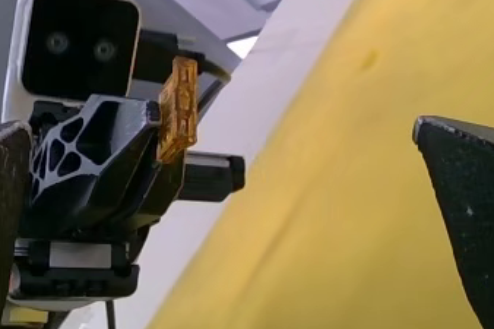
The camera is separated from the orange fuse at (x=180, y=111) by 121 millimetres.
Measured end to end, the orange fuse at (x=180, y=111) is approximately 22 millimetres.
